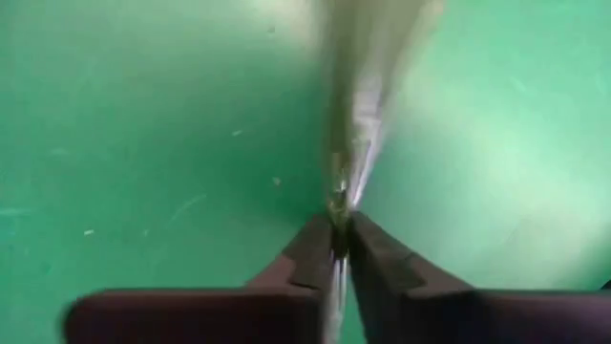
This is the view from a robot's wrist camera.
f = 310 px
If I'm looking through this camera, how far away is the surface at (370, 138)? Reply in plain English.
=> Roughly 10.0 cm from the viewpoint.
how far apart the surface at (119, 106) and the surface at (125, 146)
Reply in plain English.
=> They're about 1.4 cm apart.
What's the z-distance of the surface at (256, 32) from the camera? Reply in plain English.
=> Around 9.7 cm.
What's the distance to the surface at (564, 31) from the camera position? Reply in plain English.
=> That's 10.3 cm.
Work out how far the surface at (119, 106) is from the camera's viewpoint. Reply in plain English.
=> That's 10.2 cm.
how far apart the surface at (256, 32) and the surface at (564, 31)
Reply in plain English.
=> Approximately 10.4 cm.
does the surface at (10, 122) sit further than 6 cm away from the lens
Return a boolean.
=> True
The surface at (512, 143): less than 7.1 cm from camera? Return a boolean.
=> False
